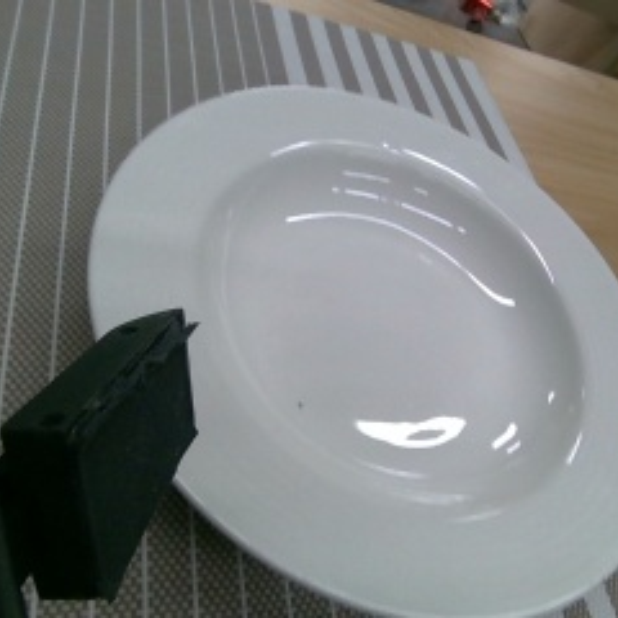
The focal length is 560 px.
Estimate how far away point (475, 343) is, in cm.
24.1
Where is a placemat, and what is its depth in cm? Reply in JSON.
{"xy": [60, 73], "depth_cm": 23.5}
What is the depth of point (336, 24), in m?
0.349
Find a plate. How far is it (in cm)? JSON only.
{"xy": [413, 462], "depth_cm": 19.5}
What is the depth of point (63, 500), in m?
0.061
